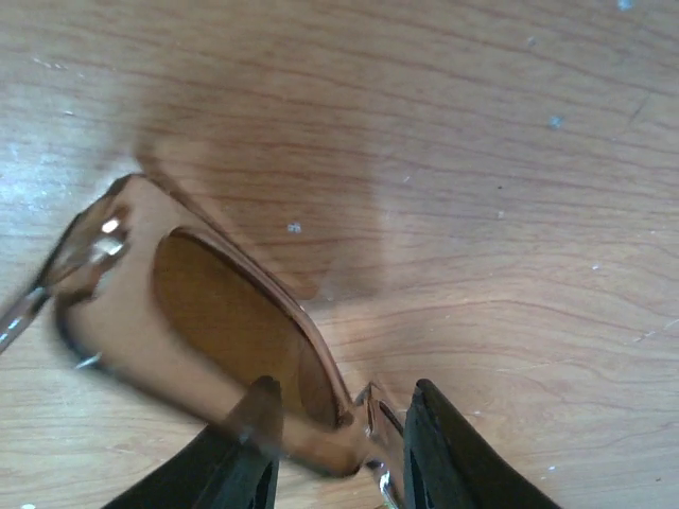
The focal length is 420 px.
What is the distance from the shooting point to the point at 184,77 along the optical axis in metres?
0.070

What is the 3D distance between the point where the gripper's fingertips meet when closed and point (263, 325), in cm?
2.6

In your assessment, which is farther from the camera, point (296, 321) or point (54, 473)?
point (54, 473)

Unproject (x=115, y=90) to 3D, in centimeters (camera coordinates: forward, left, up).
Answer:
(6.9, 3.8, 2.7)

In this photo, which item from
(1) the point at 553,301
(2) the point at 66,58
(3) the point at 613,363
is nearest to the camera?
(2) the point at 66,58

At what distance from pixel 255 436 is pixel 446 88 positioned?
73 millimetres

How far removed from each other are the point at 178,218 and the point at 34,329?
0.158ft

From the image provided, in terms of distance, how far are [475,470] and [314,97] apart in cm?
6.5

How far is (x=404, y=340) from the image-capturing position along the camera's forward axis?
4.80 inches

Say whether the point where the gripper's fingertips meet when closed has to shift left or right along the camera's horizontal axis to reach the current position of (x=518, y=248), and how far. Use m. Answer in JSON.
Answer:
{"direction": "right", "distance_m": 0.045}

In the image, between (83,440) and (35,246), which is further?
(83,440)

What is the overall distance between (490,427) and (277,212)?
0.131m

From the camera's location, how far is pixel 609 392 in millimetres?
163

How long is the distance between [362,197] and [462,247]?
0.031m

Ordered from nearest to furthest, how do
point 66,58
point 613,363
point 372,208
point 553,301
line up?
1. point 66,58
2. point 372,208
3. point 553,301
4. point 613,363

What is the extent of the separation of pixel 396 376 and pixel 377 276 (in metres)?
0.044

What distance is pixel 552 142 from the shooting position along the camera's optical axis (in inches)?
3.54

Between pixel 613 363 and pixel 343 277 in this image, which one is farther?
pixel 613 363

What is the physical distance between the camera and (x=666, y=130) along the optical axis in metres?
0.093

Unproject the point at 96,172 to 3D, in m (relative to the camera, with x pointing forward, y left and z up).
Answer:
(0.077, 0.045, 0.015)

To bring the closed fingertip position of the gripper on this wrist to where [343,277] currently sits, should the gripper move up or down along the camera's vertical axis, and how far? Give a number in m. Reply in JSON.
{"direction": "up", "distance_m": 0.026}

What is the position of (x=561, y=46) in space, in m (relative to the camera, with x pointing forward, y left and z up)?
(0.077, -0.042, 0.039)

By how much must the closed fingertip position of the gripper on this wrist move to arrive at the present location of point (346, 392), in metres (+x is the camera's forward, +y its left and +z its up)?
(0.030, -0.001, -0.010)

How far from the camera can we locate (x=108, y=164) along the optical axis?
0.076 meters

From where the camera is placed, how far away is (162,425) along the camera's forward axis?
5.00 inches

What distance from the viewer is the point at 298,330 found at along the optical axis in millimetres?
110

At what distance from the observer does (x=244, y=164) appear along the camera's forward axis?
8.1cm
